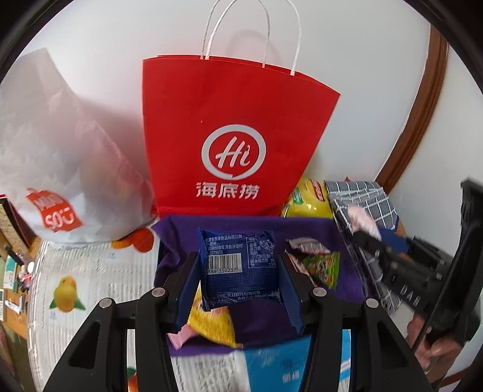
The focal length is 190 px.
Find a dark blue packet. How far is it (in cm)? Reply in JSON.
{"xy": [237, 264], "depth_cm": 10.5}
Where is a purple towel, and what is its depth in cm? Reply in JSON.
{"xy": [260, 321], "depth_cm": 23.2}
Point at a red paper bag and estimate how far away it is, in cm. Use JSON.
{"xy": [234, 131], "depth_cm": 20.5}
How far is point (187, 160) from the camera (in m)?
0.226
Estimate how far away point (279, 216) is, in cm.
35.1
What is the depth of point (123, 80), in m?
0.203
